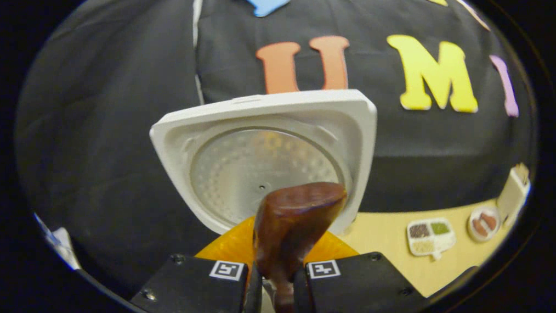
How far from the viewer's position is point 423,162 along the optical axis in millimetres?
459

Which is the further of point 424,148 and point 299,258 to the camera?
point 424,148

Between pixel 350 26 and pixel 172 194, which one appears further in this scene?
pixel 172 194

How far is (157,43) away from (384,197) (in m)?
1.081

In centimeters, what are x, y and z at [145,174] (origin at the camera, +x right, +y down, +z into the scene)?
(-49.4, 8.5, 52.2)

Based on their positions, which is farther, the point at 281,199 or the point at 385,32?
the point at 385,32

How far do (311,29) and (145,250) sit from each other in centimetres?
123.3

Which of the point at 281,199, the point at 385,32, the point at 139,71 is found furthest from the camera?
the point at 139,71

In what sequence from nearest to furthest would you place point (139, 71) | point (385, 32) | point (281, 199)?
point (281, 199) < point (385, 32) < point (139, 71)

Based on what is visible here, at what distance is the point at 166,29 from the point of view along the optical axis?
1.295ft

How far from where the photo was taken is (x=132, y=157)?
0.514 meters

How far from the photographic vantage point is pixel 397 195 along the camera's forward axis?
0.526 metres

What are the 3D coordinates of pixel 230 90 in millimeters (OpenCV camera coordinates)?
(-168, -261, 574)

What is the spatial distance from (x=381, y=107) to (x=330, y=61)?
232 millimetres

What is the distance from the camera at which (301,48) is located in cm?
47.8

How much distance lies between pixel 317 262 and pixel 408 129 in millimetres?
581

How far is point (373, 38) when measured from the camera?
0.396 m

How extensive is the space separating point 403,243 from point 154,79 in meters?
0.977

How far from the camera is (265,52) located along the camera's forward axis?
0.501 m

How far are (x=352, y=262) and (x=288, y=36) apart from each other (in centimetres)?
65.2

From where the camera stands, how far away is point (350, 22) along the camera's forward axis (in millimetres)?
394

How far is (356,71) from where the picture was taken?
461 millimetres

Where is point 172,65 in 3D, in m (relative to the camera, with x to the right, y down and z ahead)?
(-0.359, -0.343, 0.447)
